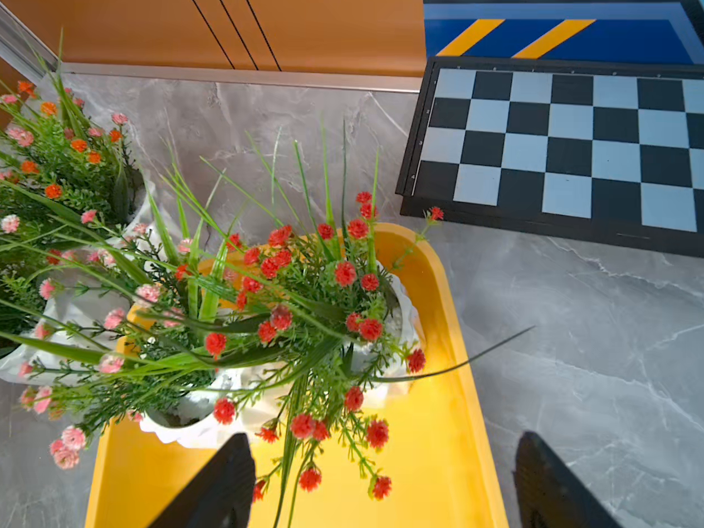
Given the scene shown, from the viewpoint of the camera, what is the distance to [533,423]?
0.897 feet

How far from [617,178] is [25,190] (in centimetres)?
42.4

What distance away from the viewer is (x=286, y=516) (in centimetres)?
29.2

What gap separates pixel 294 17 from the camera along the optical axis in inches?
16.61

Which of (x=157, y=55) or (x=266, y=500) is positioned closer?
(x=266, y=500)

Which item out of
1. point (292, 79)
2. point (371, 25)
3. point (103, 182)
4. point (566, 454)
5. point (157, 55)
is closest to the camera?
point (566, 454)

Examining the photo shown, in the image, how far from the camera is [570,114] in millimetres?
311

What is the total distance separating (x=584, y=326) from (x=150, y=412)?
1.043 feet

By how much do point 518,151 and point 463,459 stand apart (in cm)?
23.4

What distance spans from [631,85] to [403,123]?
21.4 cm

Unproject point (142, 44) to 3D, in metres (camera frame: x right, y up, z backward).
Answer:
(-0.291, 0.289, -0.536)

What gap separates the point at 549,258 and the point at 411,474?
19.7 cm

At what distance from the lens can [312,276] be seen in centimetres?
19.4

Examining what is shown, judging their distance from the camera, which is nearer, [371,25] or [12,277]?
[12,277]

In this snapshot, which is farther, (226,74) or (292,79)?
(226,74)

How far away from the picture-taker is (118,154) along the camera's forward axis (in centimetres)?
30.0

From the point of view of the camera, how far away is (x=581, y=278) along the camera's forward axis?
29.8 centimetres

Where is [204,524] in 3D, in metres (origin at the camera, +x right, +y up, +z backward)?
(-0.027, -0.046, -0.077)

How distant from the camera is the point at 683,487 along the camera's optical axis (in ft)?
0.78

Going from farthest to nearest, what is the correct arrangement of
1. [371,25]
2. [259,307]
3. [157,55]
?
[157,55] > [371,25] > [259,307]

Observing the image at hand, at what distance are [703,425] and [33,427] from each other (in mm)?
547

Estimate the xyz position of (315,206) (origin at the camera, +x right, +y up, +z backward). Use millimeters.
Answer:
(-36, 56, -387)

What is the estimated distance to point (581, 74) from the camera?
0.32 m
